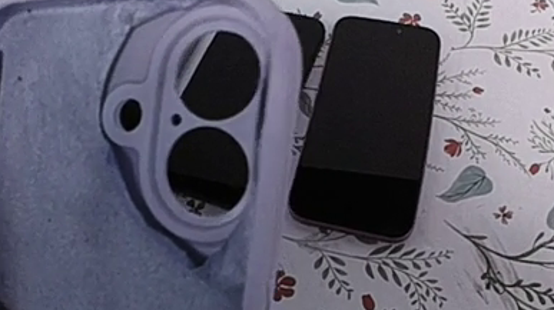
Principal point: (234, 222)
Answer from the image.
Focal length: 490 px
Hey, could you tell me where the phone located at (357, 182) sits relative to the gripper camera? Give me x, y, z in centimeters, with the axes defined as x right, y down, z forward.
6.7, -2.2, 26.1
